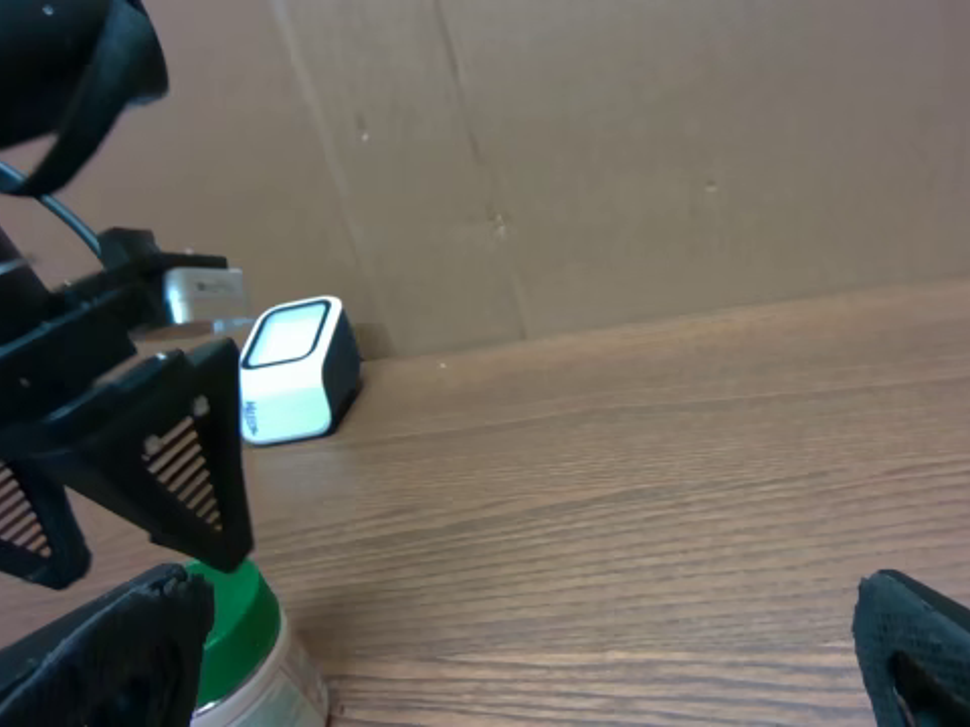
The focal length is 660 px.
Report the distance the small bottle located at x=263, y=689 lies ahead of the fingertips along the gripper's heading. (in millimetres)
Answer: 108 millimetres
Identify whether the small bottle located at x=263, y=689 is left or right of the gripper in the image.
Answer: left
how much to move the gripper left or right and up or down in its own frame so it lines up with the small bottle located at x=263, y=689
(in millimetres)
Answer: left by 112 millimetres, down by 155 millimetres
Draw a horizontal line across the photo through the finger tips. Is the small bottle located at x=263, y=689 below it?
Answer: yes
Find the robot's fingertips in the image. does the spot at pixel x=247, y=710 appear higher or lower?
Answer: lower
